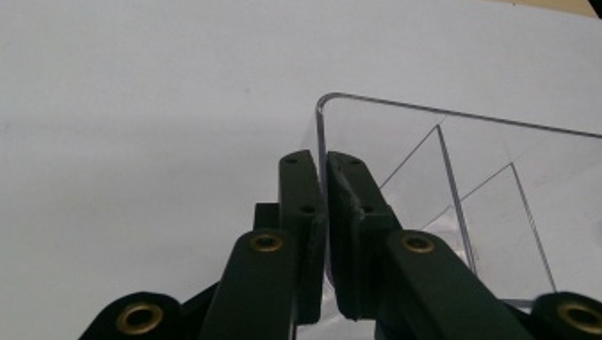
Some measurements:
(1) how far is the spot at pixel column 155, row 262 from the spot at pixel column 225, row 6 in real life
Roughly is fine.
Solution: Approx. 17 cm
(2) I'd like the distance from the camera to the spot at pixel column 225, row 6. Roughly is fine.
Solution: Approx. 26 cm
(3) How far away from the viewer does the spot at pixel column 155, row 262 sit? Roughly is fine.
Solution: Approx. 18 cm
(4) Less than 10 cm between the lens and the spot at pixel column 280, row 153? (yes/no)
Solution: No
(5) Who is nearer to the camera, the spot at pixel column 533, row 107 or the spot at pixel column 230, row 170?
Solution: The spot at pixel column 230, row 170
